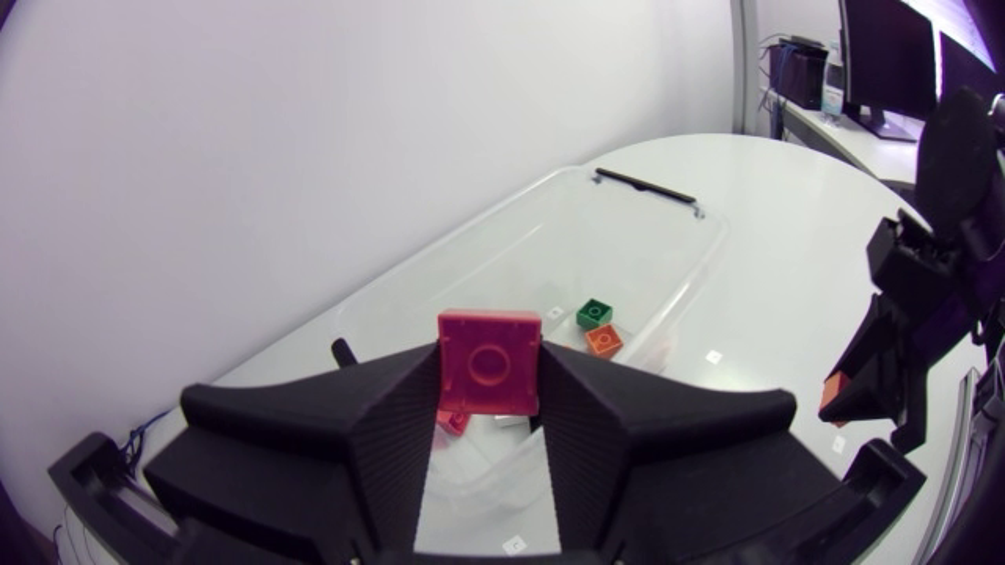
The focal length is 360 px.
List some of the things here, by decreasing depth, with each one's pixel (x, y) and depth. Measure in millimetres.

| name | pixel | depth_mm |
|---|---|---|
| green plastic block | [594, 314] | 389 |
| clear plastic storage box | [569, 239] | 380 |

